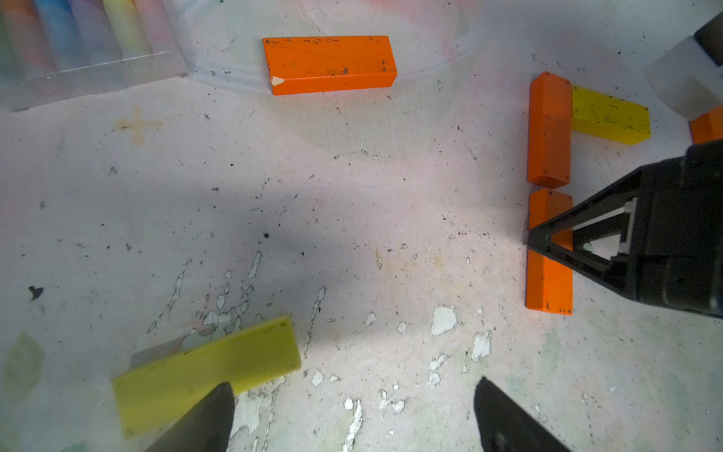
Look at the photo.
- what's the real distance the loose orange block at (330,64) to the pale yellow block at (203,371)
[inches] Round it.
- Approx. 7 in
- distance the chalk pack at (78,39) and the spot at (352,72)
[inches] Round it.
- Approx. 6 in
- Report the depth value at the chalk pack at (78,39). [inches] Round it.
- Approx. 5 in
- Is it the case that the pale yellow block at (203,371) lies farther from the camera than the loose orange block at (330,64)? Write 1 for yes and 0 for no.
- 0
- which is nearer, the spot at (514,326) or the spot at (259,258)
- The spot at (259,258)
- Now determine: the spot at (203,394) or the spot at (315,57), which is farther from the camera?
- The spot at (315,57)
